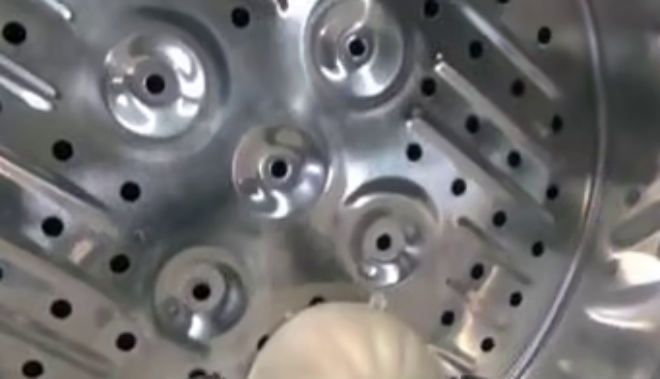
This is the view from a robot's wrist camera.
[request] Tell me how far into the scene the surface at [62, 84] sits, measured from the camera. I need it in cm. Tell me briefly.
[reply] Looks like 19.6 centimeters.
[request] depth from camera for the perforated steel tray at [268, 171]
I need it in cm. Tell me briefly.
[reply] Close to 22.4 centimeters.
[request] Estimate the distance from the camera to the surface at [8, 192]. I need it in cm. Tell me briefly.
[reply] Roughly 19.5 centimeters from the viewpoint.
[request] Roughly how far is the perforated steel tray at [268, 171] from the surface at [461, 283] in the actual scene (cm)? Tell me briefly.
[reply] Around 9.3 centimeters, point to point.
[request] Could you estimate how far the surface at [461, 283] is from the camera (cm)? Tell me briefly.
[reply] Depth: 25.6 centimeters.
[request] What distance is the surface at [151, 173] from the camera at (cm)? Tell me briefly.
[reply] It's about 21.0 centimeters away.
